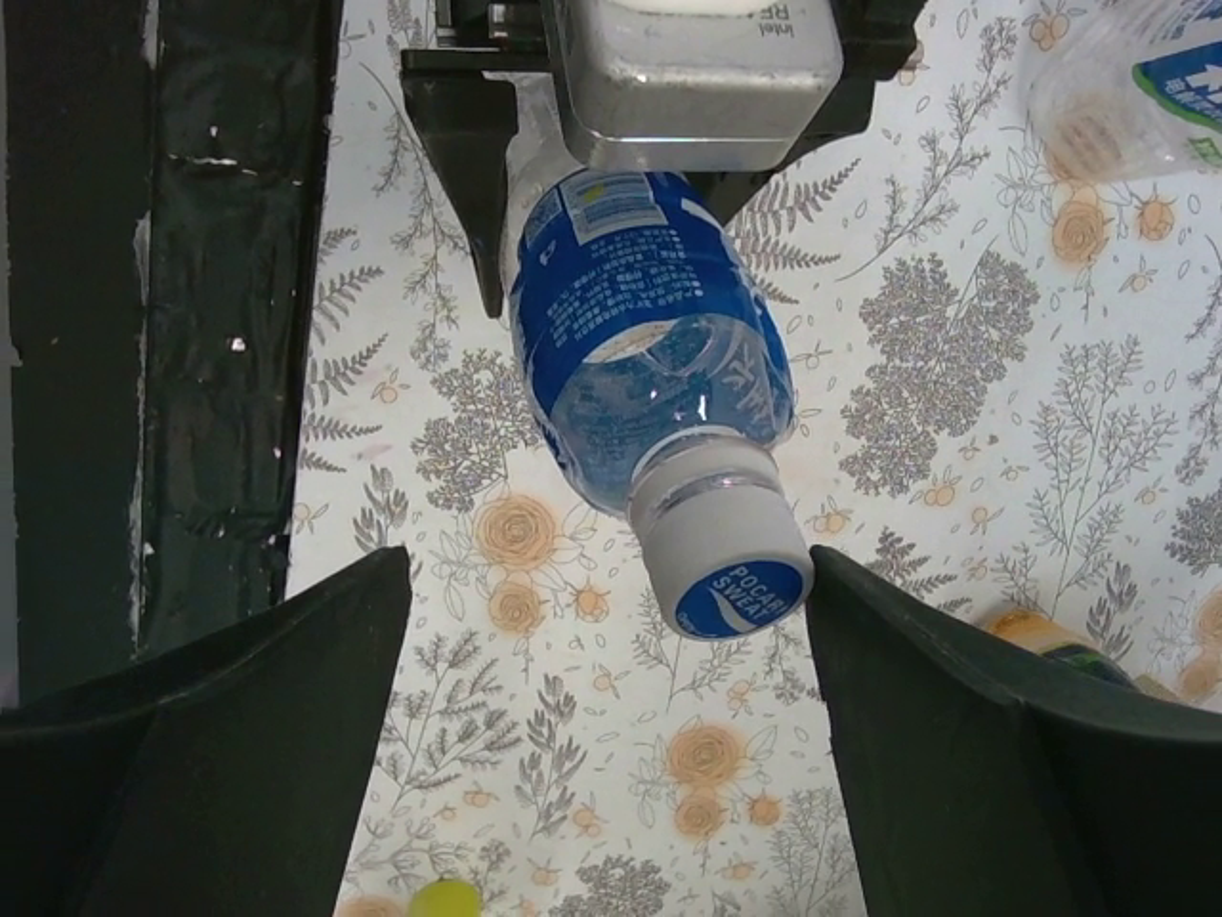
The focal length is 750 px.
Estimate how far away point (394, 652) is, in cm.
14.1
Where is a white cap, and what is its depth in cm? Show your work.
Pixel: (722, 545)
Opposite edges: (690, 448), (750, 631)
Span in the image = sqrt((750 - 690)^2 + (631 - 448)^2) = 193 px
Actual span ≈ 3.5 cm
Depth = focal length * actual span / span in the image = 750 * 3.5 / 193 = 13.6 cm
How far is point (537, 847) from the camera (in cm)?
43.2
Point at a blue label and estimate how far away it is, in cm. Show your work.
Pixel: (745, 597)
Opposite edges: (676, 619), (803, 577)
Span in the image = sqrt((803 - 676)^2 + (619 - 577)^2) = 134 px
Actual span ≈ 2.3 cm
Depth = focal length * actual span / span in the image = 750 * 2.3 / 134 = 12.9 cm
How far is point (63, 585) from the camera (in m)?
0.36
